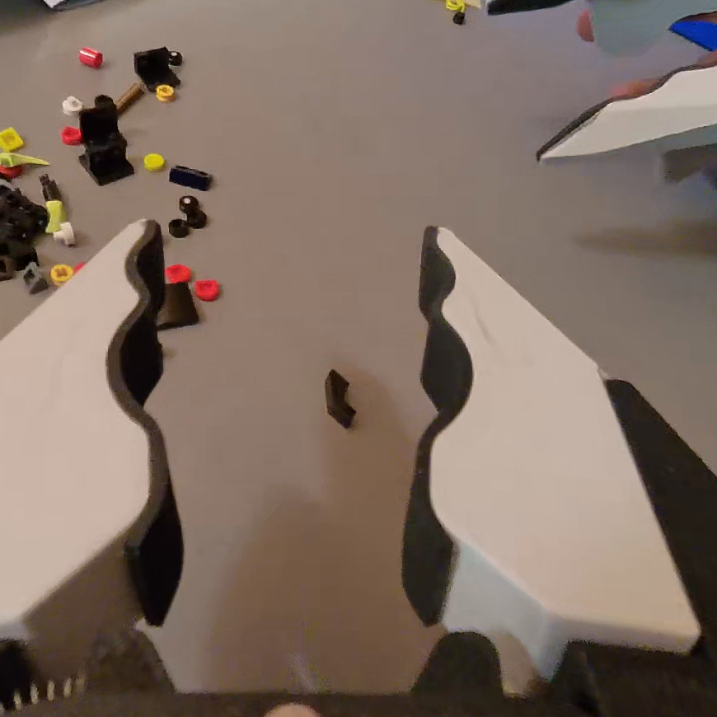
Where along the depth axis is pixel (710, 291), counting from the camera, in centimeters? No need to be exact.
Answer:
30
Please give distance of pixel (635, 124) from pixel (687, 94). I need it in centimeters. No need to be exact.
Answer:
2
Check which of pixel (701, 176) and pixel (209, 410) is farther from the camera.
Answer:
pixel (701, 176)
Which one is closer to the lens, pixel (39, 680) or pixel (635, 124), in this image?
Answer:
pixel (39, 680)
At what distance from the camera does pixel (342, 472) appear, in centimeters? No need to be exact.
Answer:
21
How far do you reckon pixel (710, 291) is from pixel (701, 176), in centimeters? No need to be exact.
Answer:
8
What's the camera's distance to pixel (687, 94), in centimeters? No need to be exact.
Answer:
22
distance from pixel (209, 410) to pixel (342, 472), in centimeters? No need to be exact.
Answer:
5
